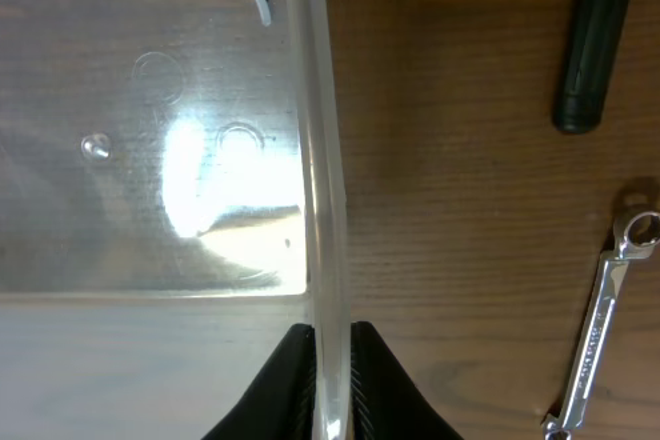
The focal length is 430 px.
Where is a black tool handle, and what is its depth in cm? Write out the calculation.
Position in the image: (591, 71)
Opposite edges: (571, 40), (616, 49)
Size in pixels = sqrt((616 - 571)**2 + (49 - 40)**2) = 46 px
Actual size ~ 1.6 cm
Distance from the camera = focal length * actual size / size in pixels = 430 * 1.6 / 46 = 15.0 cm
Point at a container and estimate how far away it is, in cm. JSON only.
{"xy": [123, 186], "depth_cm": 18.9}
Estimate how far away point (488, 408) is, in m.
0.254
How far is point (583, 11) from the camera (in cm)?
14.5
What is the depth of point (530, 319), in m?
0.220
